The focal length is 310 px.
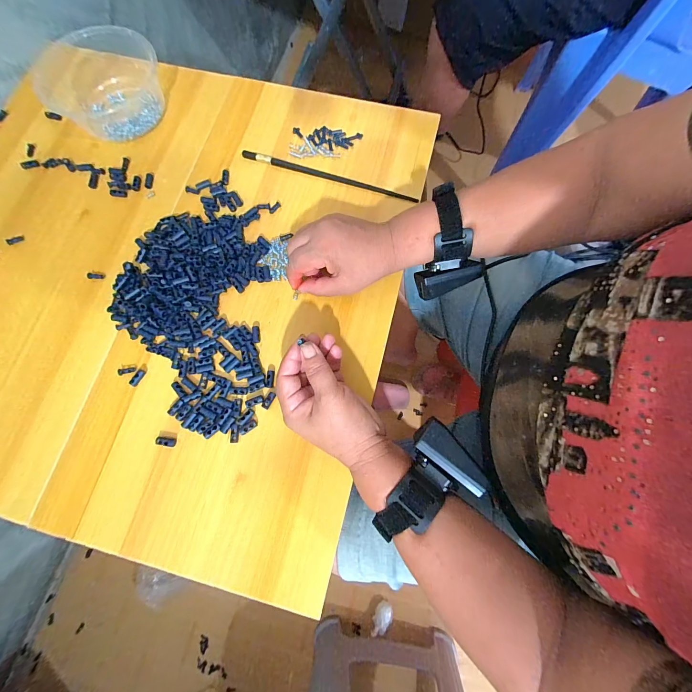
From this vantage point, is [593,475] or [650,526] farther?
[593,475]

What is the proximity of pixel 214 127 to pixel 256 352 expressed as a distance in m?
0.311

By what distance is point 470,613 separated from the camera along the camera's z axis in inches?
8.29

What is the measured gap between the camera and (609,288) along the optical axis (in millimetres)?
204

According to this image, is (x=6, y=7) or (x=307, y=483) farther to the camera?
(x=6, y=7)

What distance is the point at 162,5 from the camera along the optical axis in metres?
0.579

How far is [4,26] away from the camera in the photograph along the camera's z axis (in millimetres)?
385

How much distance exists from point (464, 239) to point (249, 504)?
32.3 cm

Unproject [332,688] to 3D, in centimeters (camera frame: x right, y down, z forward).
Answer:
(-2.2, 58.4, 53.1)

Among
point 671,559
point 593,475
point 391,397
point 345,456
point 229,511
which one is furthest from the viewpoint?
point 391,397

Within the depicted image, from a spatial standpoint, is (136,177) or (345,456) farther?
(136,177)

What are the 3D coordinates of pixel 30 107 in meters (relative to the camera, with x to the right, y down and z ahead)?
(-0.405, -0.306, 0.400)

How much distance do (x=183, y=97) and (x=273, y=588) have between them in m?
0.582

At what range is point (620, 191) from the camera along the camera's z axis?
23.0 cm

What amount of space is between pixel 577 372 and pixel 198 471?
1.090 ft

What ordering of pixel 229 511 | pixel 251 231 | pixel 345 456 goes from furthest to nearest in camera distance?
1. pixel 251 231
2. pixel 229 511
3. pixel 345 456

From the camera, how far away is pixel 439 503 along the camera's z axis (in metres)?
0.243

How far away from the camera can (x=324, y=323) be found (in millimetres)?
349

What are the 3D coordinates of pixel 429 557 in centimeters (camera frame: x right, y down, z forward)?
(6.1, 15.4, 22.6)

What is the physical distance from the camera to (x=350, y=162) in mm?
390

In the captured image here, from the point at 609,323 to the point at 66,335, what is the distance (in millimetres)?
492

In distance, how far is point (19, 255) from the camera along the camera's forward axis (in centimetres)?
36.0

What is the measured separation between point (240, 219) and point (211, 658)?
2.914 ft
